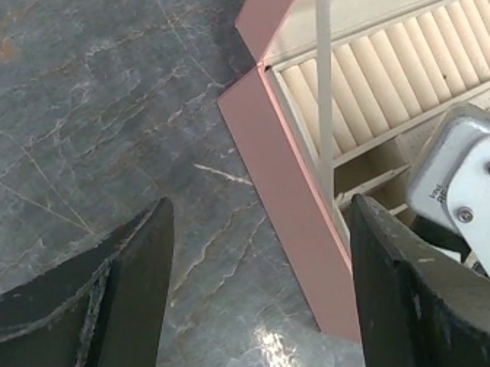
The forward offset of the box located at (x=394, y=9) from the gripper's fingertips along the tool axis is twenty-one centimetres.
To grasp the box, the jaws have to slide right.
